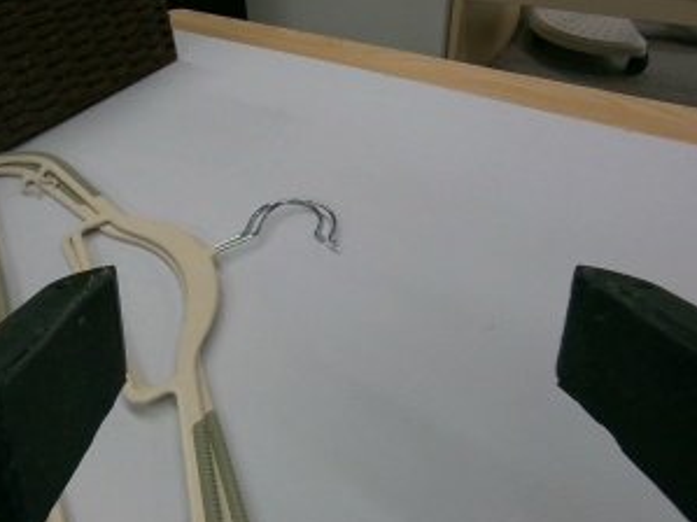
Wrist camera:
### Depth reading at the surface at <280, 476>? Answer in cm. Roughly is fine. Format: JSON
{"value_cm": 21}

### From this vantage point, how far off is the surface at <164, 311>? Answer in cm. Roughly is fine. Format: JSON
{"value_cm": 28}

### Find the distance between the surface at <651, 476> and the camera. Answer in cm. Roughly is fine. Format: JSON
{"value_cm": 8}

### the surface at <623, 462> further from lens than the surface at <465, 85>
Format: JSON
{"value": false}

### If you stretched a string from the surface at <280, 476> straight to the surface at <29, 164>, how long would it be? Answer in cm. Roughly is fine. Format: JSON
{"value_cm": 33}

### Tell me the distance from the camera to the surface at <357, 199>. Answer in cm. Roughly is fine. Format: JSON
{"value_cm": 34}

